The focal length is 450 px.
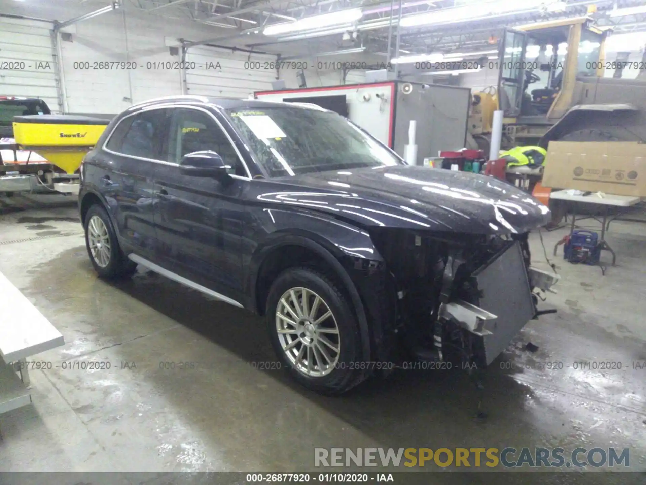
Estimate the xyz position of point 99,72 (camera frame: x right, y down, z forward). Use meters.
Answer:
(-6.04, -4.59, 12.01)

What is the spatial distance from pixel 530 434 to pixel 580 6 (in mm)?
11266

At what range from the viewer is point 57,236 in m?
6.07

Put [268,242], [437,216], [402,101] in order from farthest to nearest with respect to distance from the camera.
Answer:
[402,101] > [268,242] > [437,216]

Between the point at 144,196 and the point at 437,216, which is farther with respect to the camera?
the point at 144,196

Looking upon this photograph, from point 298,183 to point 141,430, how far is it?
151 centimetres

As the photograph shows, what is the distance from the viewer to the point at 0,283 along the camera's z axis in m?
2.80

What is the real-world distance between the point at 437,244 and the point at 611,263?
12.7 ft

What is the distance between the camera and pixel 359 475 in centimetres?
201

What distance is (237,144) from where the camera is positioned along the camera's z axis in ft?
8.87

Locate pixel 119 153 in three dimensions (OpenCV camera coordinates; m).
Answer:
(-1.70, -0.74, 3.71)

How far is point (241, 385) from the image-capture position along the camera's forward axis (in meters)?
2.62

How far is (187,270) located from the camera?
10.2ft

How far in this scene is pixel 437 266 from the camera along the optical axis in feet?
7.39

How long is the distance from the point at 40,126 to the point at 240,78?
950cm

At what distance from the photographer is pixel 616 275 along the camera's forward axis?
15.2 ft

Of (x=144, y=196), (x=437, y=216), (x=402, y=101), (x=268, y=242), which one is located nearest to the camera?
(x=437, y=216)

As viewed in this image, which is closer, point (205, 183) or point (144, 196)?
point (205, 183)

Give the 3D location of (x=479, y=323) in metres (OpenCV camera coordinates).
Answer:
(0.72, 0.37, 2.06)

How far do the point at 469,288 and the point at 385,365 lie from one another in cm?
56

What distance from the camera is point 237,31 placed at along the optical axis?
13.9 m

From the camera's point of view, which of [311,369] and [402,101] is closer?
[311,369]

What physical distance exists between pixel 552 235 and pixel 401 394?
4986 millimetres
